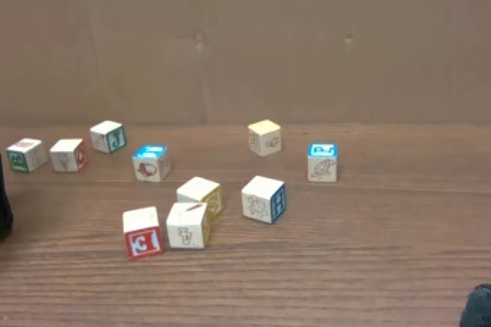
Prompt: Sweeping across the image from its right edge, which of the white cube seen at [265, 189] or the red-edged cube seen at [140, 221] would the gripper draw level with first?
Response: The white cube.

Prompt: Which arrow key, left or right, moves a cursor on this image from the red-edged cube seen at [140, 221] toward the white cube seen at [265, 189]?
Response: Right.

